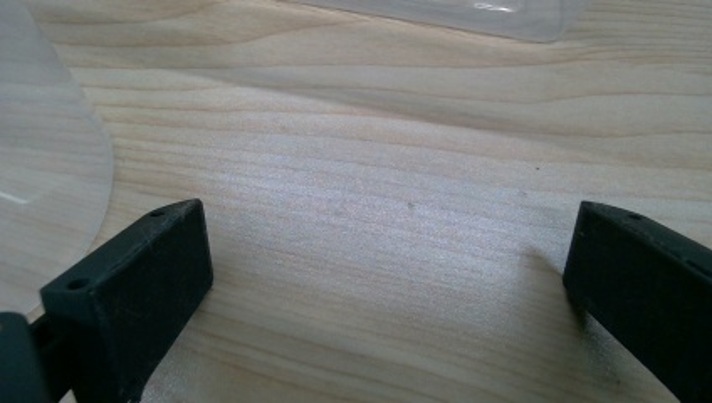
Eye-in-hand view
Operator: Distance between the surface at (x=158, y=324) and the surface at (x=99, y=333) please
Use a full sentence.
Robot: The surface at (x=99, y=333) lies at a distance from the surface at (x=158, y=324) of about 1.3 centimetres.
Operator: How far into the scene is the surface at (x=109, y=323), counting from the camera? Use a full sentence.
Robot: From where the picture was taken, the surface at (x=109, y=323) is about 5.5 centimetres away.
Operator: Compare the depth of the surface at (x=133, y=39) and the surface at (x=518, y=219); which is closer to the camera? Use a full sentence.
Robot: Of the surface at (x=133, y=39) and the surface at (x=518, y=219), the lower depth value goes to the surface at (x=518, y=219).
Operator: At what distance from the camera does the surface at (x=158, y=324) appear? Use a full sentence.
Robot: Seen from the camera, the surface at (x=158, y=324) lies at a depth of 6.7 centimetres.
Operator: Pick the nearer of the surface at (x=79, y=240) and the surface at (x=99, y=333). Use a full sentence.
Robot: Checking the surface at (x=79, y=240) against the surface at (x=99, y=333), the one with less depth is the surface at (x=99, y=333).
